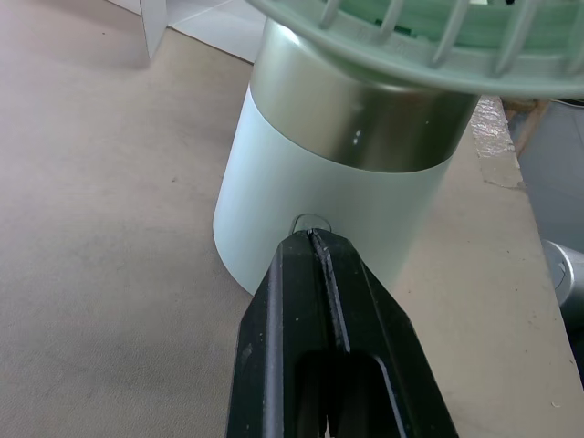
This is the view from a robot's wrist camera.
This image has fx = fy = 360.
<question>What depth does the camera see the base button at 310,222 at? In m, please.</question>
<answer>0.102 m.</answer>
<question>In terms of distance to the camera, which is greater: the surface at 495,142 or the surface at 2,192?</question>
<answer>The surface at 495,142.</answer>
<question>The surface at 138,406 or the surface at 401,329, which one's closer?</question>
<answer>The surface at 401,329.</answer>
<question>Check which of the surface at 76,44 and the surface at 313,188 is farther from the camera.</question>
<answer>The surface at 76,44.</answer>
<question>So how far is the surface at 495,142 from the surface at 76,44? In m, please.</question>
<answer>0.274 m.</answer>
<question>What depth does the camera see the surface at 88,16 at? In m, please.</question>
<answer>0.249 m.</answer>
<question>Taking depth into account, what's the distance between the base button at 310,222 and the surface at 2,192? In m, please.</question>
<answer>0.125 m.</answer>
